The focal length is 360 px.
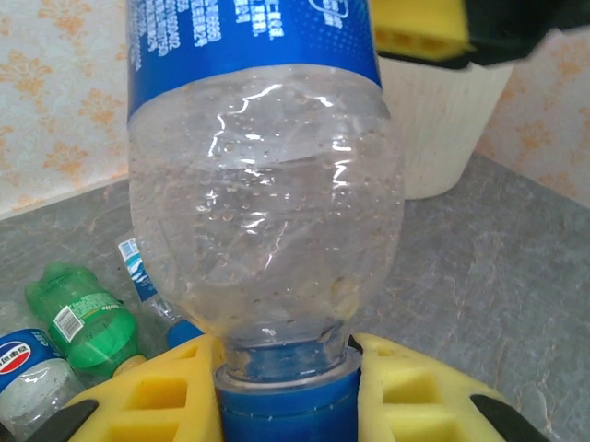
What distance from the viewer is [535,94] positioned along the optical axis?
57.4 cm

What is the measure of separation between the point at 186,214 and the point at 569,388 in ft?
1.32

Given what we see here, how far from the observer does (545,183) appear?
0.61 metres

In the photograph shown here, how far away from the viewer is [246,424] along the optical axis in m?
0.06

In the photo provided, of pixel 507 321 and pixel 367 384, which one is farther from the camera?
pixel 507 321

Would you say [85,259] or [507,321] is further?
[85,259]

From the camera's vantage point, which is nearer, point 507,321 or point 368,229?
point 368,229

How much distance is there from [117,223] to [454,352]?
0.43 metres

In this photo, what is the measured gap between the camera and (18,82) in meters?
0.45

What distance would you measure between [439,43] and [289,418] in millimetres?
138

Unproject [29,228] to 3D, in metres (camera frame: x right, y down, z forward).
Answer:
(-0.345, 0.009, 0.474)

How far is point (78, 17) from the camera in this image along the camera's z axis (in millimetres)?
451

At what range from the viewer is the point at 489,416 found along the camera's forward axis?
0.06 meters

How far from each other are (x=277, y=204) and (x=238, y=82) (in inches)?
0.88

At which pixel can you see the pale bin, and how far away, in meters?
[442, 129], 0.438 meters

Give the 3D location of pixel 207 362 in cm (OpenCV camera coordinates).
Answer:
(-1.8, 3.0, 7.7)

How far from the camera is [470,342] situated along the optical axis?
357 mm

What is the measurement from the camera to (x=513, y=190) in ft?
1.78

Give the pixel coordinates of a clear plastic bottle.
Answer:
[267, 193]
